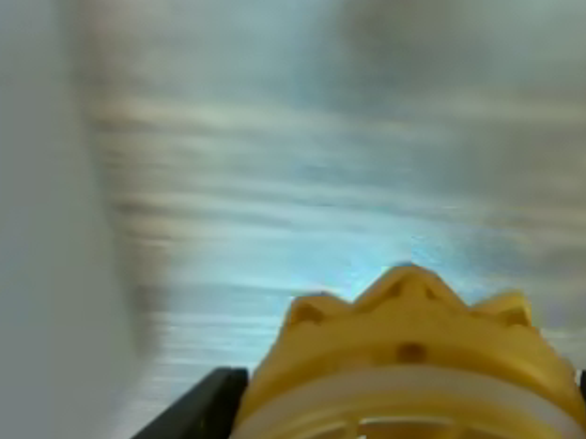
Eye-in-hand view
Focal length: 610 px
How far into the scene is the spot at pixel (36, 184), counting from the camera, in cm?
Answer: 22.5 cm
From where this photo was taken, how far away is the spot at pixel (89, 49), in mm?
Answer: 200 mm
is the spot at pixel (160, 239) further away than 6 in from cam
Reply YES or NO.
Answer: YES
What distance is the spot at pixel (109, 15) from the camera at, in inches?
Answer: 7.7 in
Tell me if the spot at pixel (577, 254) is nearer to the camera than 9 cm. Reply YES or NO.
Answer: NO
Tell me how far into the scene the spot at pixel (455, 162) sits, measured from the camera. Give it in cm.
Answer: 19.7 cm
